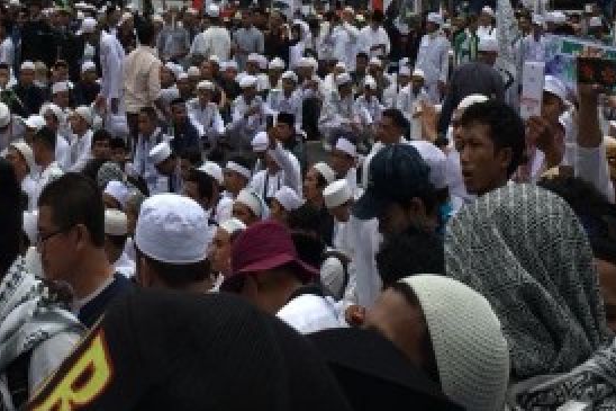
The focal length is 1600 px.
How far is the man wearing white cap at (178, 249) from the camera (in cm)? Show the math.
Edge pixels: (173, 193), (173, 289)
Physical size ≈ 26.9 cm
Apparent size = 289 - 193 = 96 px
Distance = focal length · physical size / apparent size = 1600 · 26.9 / 96 = 448.3 cm
